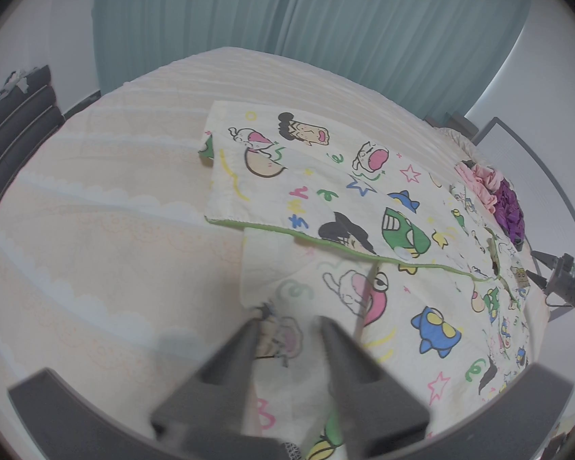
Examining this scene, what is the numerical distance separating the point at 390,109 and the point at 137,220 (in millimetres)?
849

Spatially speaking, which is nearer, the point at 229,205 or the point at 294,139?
the point at 229,205

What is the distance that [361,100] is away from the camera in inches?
17.99

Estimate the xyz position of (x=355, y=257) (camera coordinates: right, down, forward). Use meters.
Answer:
(0.050, 0.020, 0.123)

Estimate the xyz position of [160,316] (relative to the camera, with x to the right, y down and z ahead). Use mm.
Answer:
(-65, 45, 73)

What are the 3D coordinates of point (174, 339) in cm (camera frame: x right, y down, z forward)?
(-5.6, 5.4, 6.9)

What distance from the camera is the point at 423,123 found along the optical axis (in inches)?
30.12

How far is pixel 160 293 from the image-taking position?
7.9 cm

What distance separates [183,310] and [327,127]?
0.720 ft

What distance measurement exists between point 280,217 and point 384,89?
1.600 meters

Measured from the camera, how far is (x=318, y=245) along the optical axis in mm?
119

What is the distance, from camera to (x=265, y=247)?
0.105 m

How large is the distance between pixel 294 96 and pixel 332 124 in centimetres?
17.8

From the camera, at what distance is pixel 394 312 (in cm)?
9.5

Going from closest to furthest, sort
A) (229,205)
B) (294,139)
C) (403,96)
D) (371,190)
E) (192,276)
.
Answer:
1. (192,276)
2. (229,205)
3. (371,190)
4. (294,139)
5. (403,96)

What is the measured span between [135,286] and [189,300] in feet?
0.108

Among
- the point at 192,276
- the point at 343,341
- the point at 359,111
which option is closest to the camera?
the point at 343,341

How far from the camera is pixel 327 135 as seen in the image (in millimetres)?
188

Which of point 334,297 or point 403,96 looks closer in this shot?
point 334,297

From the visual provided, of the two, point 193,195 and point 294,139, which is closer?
point 193,195

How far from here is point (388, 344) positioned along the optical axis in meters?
0.082

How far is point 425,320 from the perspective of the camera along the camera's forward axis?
98mm

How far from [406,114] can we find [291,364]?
42.24 inches
